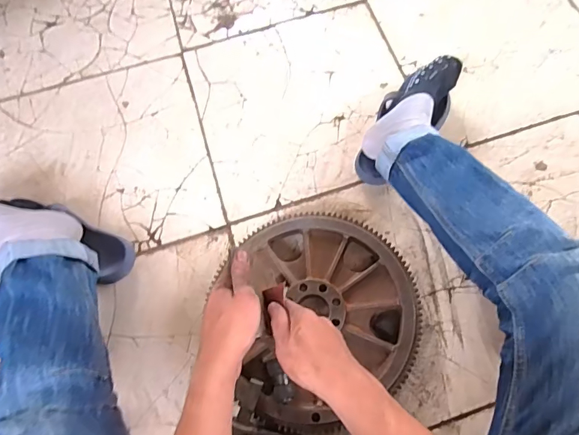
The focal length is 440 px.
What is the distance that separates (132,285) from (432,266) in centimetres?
49.6

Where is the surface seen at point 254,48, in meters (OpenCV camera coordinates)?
(-0.069, -0.342, 0.909)

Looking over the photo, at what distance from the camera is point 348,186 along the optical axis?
30.63 inches

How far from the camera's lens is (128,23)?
97.3cm

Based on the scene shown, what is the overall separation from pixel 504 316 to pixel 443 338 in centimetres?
20.4

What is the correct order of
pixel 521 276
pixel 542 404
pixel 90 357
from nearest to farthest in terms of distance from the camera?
1. pixel 542 404
2. pixel 521 276
3. pixel 90 357

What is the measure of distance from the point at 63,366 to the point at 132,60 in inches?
25.41

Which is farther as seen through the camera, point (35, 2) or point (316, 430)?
point (35, 2)

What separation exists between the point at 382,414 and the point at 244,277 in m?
0.194

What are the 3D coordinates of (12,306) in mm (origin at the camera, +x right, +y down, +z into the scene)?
(-353, 114, 602)

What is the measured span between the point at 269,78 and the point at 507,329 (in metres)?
0.635

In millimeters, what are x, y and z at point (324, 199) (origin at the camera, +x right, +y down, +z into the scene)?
(62, -31, 771)

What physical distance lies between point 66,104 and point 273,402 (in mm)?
695

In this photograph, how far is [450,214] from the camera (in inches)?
22.27

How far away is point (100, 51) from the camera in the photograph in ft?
3.140

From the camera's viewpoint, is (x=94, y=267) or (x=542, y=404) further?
(x=94, y=267)

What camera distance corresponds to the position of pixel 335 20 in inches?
35.83

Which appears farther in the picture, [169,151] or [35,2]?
[35,2]

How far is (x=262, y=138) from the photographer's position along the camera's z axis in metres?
0.832

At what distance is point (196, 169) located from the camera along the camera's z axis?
2.703 ft

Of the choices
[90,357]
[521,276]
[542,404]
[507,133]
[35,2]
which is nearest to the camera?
[542,404]

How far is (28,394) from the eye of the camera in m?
0.496

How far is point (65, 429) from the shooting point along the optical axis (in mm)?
456
